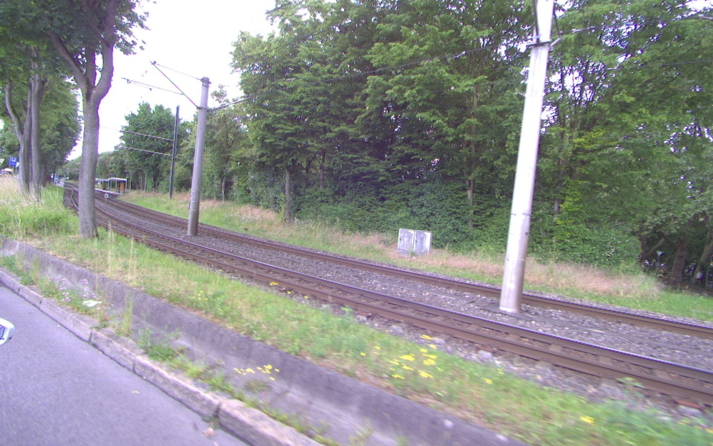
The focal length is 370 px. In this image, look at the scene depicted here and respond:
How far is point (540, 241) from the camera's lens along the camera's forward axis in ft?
52.6

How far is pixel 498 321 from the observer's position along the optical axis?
713cm

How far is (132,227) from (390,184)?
13943 mm

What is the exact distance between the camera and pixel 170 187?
162ft

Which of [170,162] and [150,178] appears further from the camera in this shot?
[150,178]

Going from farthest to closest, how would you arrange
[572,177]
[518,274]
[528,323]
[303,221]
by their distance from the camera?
1. [303,221]
2. [572,177]
3. [518,274]
4. [528,323]

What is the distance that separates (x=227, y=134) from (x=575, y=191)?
2805cm

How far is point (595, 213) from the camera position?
1558 cm

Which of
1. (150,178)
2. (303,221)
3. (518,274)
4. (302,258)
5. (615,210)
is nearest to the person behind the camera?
(518,274)

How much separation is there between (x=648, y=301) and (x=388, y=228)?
39.4 feet

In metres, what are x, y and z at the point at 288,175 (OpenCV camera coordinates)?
(-4.57, -3.64, 23.96)

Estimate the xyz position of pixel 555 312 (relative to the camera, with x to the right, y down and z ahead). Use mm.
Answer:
(4296, 1658, 7969)

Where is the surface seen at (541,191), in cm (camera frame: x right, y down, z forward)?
(787, -172, 1575)

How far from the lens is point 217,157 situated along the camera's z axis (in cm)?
3351

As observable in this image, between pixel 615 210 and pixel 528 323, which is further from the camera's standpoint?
pixel 615 210

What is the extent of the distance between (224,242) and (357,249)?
19.4 ft

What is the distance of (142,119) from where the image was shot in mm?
50295

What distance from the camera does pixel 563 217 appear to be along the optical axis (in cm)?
1524

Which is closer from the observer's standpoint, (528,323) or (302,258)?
(528,323)

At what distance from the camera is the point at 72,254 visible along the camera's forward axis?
250 inches

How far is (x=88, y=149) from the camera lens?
792 centimetres

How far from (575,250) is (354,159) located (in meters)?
11.4

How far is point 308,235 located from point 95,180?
13157 millimetres
